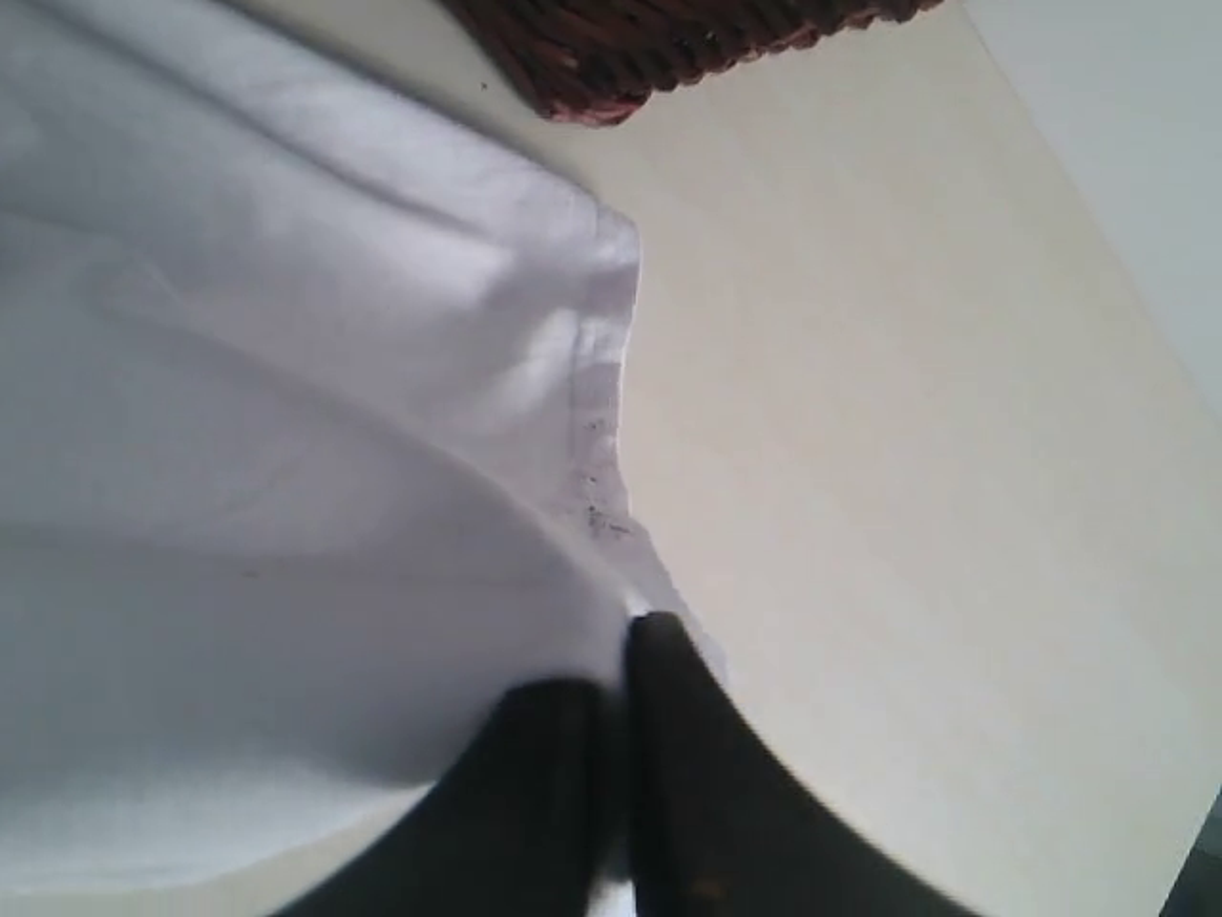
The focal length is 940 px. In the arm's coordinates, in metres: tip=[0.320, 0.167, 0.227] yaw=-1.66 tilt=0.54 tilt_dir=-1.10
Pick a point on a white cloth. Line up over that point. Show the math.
White cloth: pixel (316, 329)
Spot straight below the gripper: (313, 482)
Offset right in the picture ≈ 0.006 m
Offset up in the picture ≈ 0.048 m
Picture right, in the arm's axes = (cos(yaw), sin(yaw)) = (cos(-1.66), sin(-1.66)) = (-0.089, -0.996)
Picture up, in the arm's axes = (-sin(yaw), cos(yaw)) = (0.996, -0.089)
Move = offset right × picture right + offset up × picture up = 0.006 × (-0.089, -0.996) + 0.048 × (0.996, -0.089) = (0.047, -0.010) m
New position = tip + move = (0.320, 0.167) + (0.047, -0.010) = (0.367, 0.157) m
Distance to move = √(0.047² + (-0.010)²) = 0.048 m
Lined up before moving (within 0.02 m)? 0.048 ≥ 0.02, so no
